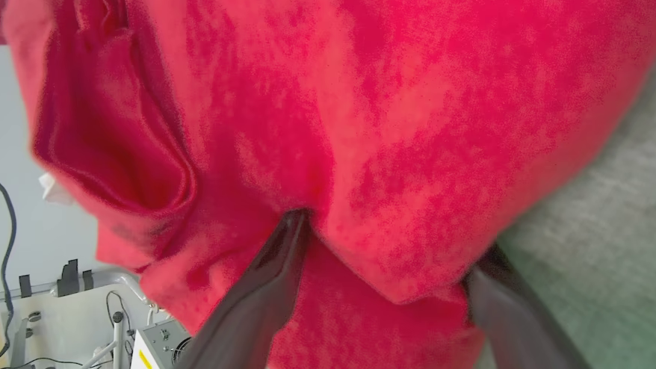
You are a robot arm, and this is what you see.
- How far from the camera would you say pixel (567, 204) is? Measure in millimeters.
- Close to 64 millimetres.
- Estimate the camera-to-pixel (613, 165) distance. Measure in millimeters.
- It's 57 millimetres away.
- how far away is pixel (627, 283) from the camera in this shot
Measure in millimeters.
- It's about 57 millimetres away.
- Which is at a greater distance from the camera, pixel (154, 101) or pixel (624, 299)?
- Pixel (154, 101) sits farther back.
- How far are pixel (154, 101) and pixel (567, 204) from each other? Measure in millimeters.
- It's about 129 millimetres.
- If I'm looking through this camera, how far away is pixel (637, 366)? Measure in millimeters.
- It's 57 millimetres away.
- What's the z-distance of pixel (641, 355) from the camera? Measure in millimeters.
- Its depth is about 57 millimetres.
